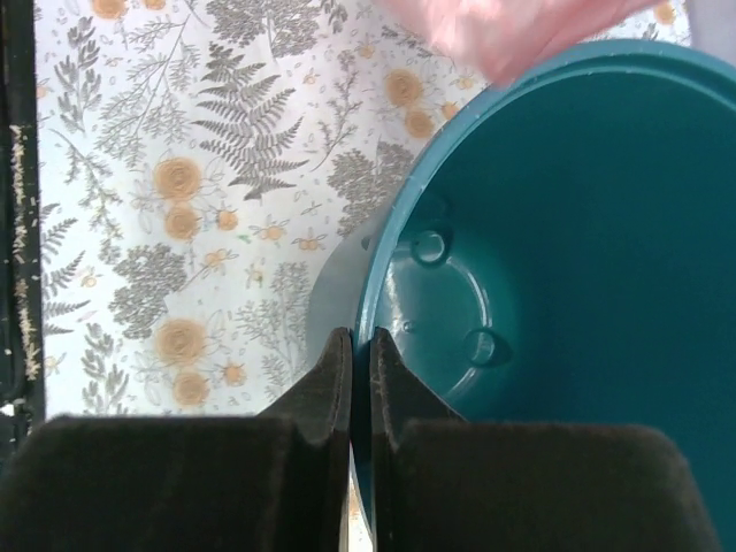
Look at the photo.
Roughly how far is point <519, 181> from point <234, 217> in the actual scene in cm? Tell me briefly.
27.2 cm
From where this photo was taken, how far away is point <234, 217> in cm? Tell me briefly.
I'd estimate 41.5 cm.
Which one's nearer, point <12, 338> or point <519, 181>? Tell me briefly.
Point <519, 181> is nearer.
